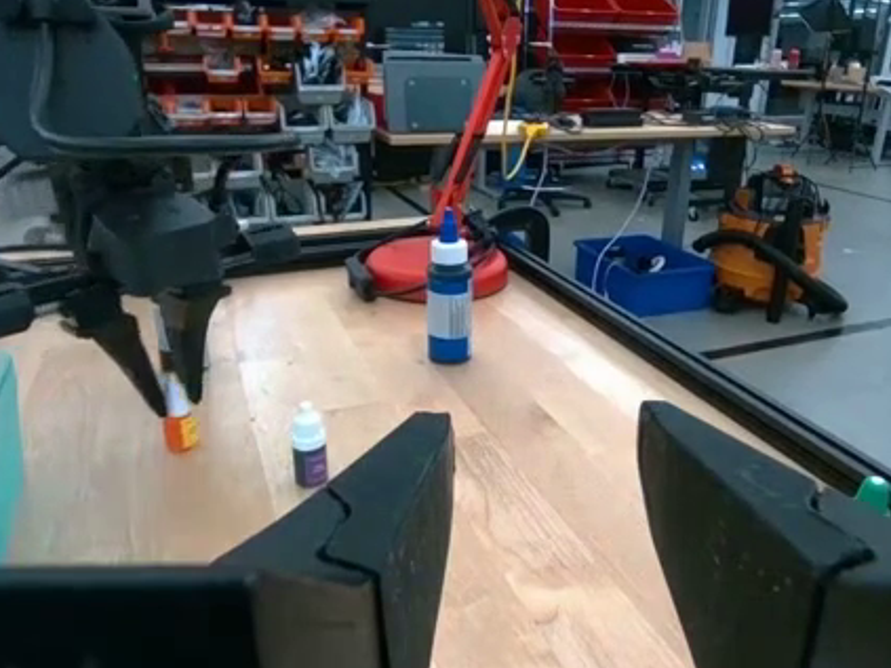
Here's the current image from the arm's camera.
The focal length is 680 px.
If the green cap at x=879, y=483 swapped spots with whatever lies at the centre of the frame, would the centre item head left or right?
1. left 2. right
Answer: 2.
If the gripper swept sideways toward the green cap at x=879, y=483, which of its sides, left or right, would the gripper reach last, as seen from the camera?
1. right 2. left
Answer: 1.
